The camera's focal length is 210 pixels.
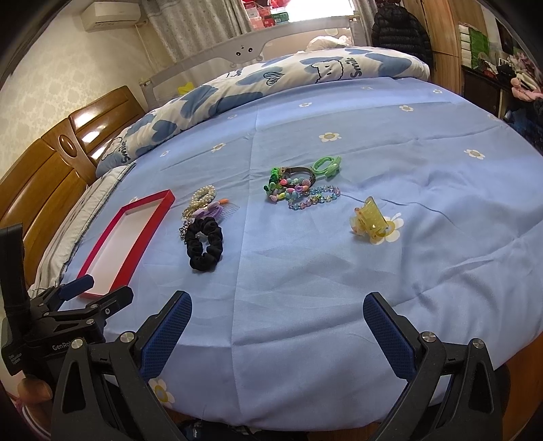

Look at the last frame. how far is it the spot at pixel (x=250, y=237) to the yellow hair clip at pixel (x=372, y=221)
15.7cm

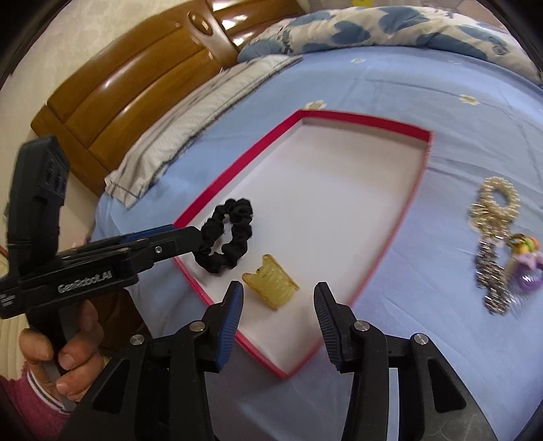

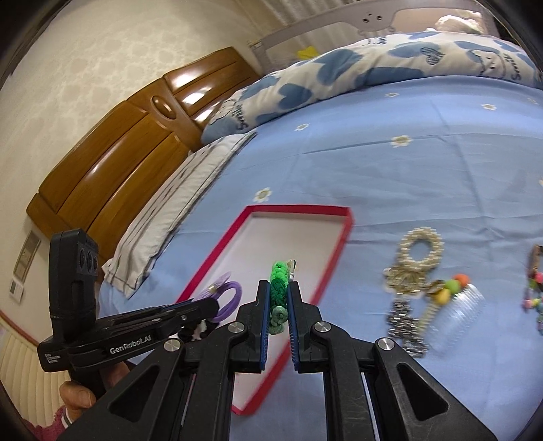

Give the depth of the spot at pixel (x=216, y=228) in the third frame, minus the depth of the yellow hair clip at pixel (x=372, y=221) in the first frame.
25.2cm

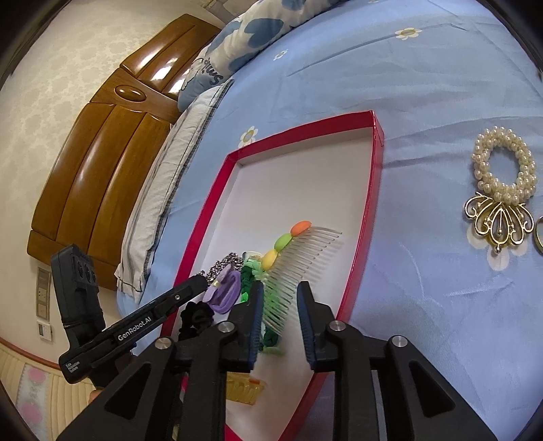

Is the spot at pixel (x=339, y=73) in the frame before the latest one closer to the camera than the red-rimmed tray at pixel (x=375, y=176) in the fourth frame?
No

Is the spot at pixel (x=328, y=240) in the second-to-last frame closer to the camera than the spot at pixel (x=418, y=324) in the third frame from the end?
No

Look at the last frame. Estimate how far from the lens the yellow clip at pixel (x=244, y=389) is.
12.4cm

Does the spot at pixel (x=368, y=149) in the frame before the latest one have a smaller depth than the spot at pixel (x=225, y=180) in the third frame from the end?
No

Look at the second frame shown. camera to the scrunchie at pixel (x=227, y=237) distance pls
22.3cm

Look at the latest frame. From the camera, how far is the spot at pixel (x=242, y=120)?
36.7cm

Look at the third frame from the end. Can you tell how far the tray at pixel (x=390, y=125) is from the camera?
21.5cm

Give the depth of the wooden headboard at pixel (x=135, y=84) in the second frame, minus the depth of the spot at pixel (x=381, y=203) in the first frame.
29.6cm

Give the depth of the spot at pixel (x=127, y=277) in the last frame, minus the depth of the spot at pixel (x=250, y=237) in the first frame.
20.2cm

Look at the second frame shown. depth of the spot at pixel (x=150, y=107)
63.7cm

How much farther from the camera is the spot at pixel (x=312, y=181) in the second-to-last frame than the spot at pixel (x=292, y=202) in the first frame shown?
8.9cm

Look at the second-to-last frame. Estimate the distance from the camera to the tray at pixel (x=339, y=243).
25.1cm

